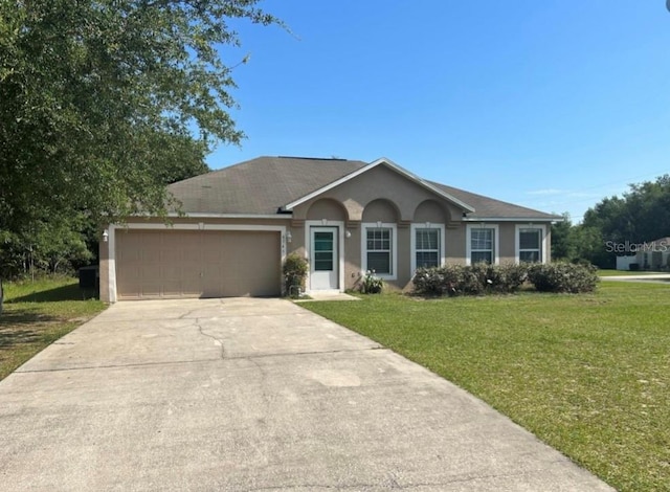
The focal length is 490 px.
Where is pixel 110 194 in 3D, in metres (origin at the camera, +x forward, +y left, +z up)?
(7.59, 3.47, 0.80)

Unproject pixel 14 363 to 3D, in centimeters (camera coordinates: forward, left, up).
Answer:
(679, 443, -163)

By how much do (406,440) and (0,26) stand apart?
213 inches

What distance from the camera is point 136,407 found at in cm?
495

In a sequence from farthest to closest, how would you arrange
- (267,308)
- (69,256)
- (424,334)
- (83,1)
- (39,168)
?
(69,256) > (267,308) > (424,334) > (39,168) > (83,1)

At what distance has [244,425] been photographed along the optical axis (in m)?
4.46

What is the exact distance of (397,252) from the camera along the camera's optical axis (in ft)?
56.0

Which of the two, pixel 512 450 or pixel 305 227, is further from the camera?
pixel 305 227

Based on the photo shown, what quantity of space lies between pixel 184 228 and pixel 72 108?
9010mm

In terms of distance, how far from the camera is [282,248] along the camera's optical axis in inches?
625

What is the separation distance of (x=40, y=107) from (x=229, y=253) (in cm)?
1008

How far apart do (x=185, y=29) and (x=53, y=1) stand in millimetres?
1850

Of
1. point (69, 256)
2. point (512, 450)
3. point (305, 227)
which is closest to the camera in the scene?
point (512, 450)

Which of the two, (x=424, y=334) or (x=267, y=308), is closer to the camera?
(x=424, y=334)

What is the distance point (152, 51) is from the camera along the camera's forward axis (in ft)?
22.6

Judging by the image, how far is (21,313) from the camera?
1223 centimetres

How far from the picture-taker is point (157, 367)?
654 cm

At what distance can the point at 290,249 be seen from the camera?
1594cm

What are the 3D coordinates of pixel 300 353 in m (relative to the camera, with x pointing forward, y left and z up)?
(7.35, 0.51, -1.60)

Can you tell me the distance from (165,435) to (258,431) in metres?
0.78

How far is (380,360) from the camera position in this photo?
6.81m

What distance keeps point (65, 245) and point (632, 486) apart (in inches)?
921

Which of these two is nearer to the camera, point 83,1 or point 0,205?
point 83,1
